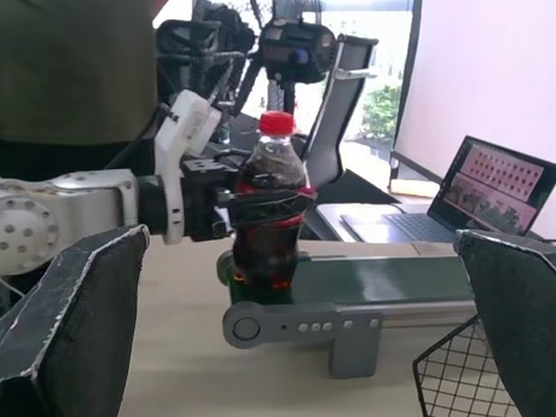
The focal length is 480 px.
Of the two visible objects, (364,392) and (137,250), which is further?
(364,392)

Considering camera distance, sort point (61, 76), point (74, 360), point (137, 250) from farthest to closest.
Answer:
point (61, 76)
point (137, 250)
point (74, 360)

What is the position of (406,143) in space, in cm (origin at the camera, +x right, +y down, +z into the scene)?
(40.9, -20.8, 151.6)

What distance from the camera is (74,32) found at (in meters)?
0.905

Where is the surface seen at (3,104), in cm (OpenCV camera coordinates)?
(-54.6, -20.6, 91.7)

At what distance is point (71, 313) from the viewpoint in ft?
0.215

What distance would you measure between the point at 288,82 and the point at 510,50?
1.743 ft

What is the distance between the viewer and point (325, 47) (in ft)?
3.425

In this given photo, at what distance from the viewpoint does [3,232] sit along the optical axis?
0.297 meters

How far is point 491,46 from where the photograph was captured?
116.5 cm

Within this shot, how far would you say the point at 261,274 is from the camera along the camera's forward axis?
0.418 metres

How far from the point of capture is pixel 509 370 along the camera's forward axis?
0.283ft

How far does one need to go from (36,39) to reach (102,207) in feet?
2.393

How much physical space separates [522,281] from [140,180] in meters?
0.327

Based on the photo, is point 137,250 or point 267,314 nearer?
point 137,250

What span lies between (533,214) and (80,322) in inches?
39.10

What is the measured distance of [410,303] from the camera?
0.427 meters

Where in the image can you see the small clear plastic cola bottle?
(267,253)
